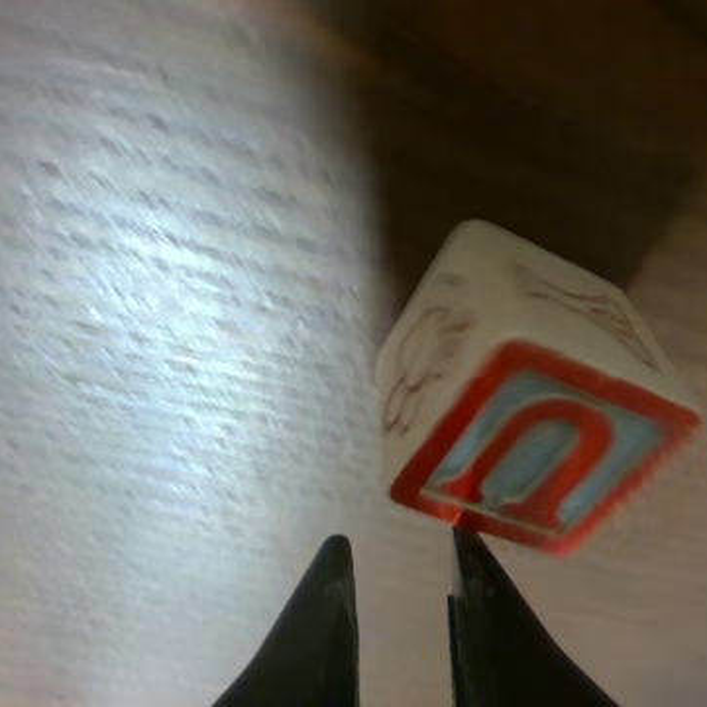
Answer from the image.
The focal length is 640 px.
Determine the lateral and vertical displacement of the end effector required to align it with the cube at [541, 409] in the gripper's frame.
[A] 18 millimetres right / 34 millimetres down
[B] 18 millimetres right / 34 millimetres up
[B]
